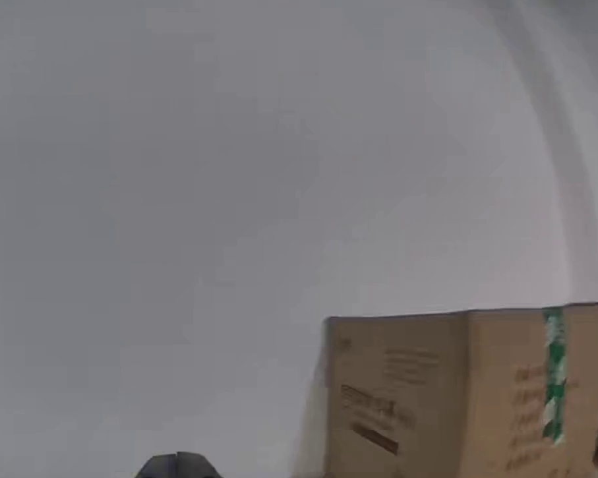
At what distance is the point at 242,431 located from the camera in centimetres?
97.9

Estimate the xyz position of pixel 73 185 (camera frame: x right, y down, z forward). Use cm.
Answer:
(-65.8, -18.4, 97.7)

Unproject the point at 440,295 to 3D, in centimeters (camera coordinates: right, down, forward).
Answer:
(52.3, 18.2, 132.2)

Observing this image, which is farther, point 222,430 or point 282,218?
point 282,218

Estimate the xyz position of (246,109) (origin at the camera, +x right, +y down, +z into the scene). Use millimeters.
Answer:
(-153, -436, 1223)

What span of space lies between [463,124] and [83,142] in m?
1.501

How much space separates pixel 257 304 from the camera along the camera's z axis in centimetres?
108.1

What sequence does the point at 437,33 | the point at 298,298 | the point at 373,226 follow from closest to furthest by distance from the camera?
1. the point at 298,298
2. the point at 373,226
3. the point at 437,33

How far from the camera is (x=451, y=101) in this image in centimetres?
156.7

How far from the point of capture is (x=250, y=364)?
40.69 inches

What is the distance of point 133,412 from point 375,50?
1622 mm

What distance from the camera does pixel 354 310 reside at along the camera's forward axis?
3.892 ft

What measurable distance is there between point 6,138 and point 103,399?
908 millimetres

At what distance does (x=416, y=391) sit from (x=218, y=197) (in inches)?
30.05

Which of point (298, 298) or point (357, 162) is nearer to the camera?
point (298, 298)

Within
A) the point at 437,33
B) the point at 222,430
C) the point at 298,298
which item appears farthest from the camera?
the point at 437,33

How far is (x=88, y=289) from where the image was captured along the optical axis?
921 mm

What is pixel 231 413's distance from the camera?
0.981m

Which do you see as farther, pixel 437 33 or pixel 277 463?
pixel 437 33

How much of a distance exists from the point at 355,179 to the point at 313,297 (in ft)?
1.415

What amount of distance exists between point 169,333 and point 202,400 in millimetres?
214

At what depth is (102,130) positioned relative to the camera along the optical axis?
1.048m

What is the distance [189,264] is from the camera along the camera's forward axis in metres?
1.040
